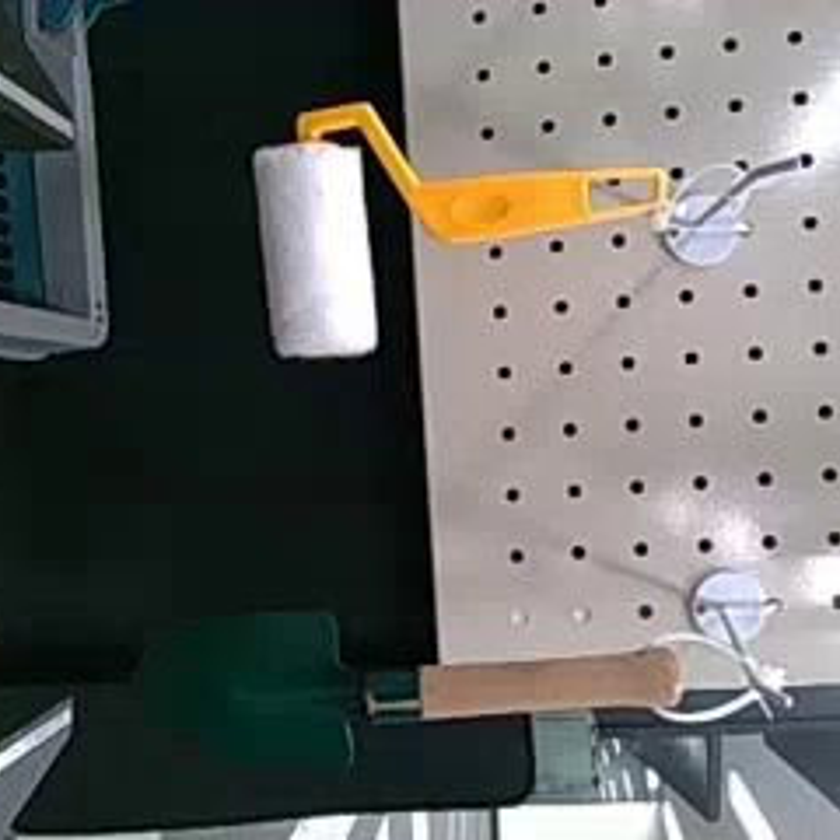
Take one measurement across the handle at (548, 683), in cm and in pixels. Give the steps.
Physical size ≈ 8.9 cm
Edge pixels: (421, 692), (679, 675)
Size in the image = √((679 - 421)² + (692 - 675)²) = 259 px
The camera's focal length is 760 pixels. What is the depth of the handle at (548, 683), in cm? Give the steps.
Depth = focal length × physical size / size in the image = 760 × 8.9 / 259 = 26.1 cm
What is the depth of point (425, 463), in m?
0.393
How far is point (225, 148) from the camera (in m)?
0.392
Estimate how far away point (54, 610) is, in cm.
40.6
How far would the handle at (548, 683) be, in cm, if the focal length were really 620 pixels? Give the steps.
Depth = focal length × physical size / size in the image = 620 × 8.9 / 259 = 21.3 cm
